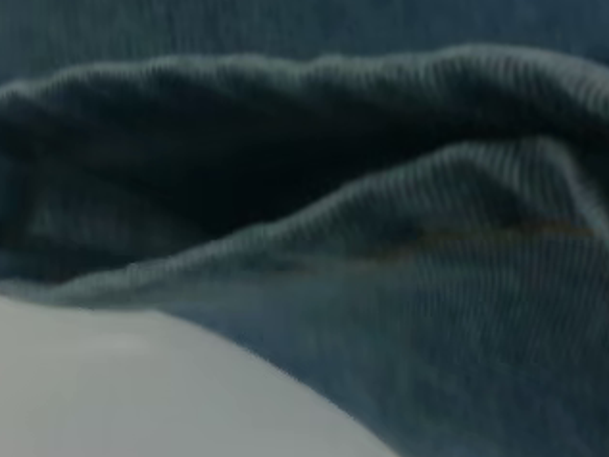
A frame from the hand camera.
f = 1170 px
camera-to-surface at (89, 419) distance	27 centimetres.
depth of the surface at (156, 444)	27 centimetres.
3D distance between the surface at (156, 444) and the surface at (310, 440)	4 centimetres.
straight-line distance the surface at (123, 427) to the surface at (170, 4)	10 centimetres.
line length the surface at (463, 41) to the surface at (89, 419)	13 centimetres.
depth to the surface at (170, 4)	28 centimetres.
